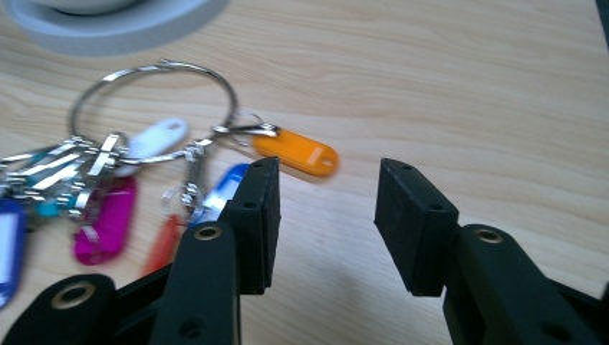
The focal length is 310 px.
### Determine the physical width of the orange tag.
The orange tag: about 0.018 meters.

### Determine the length of the orange tag.
That's around 0.045 meters.

